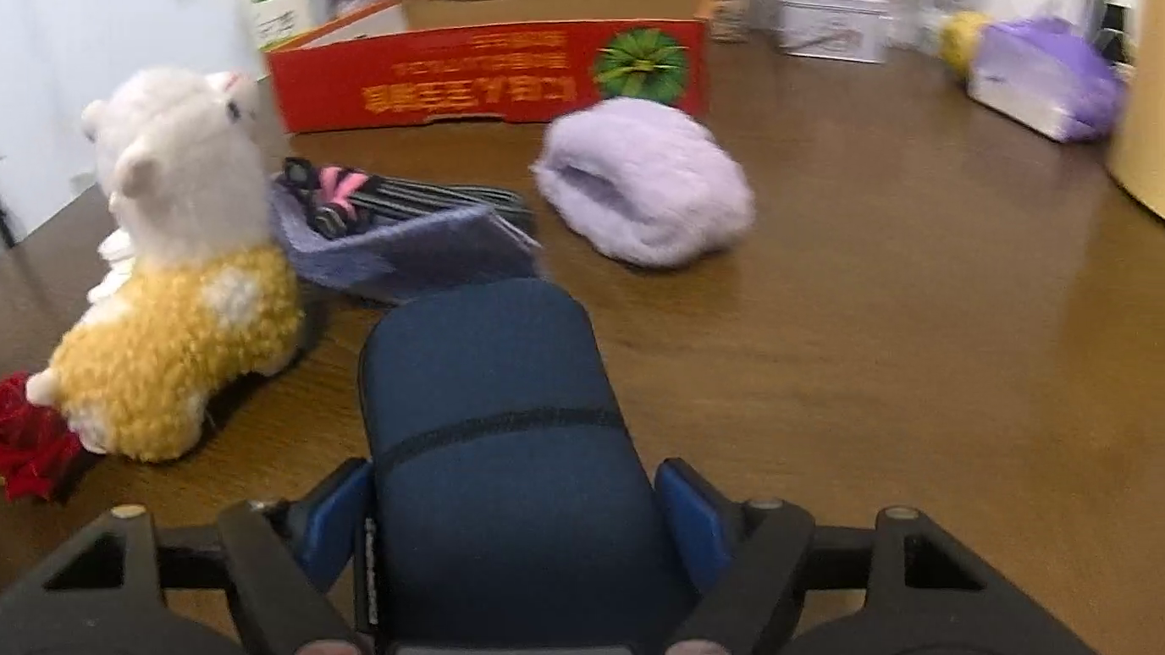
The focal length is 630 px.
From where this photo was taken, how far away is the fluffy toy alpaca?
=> 0.185 m
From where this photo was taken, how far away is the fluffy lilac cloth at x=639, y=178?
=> 0.226 m
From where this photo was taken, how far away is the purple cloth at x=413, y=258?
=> 0.215 m
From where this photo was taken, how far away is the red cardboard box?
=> 0.373 m
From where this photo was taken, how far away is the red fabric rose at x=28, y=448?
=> 0.170 m
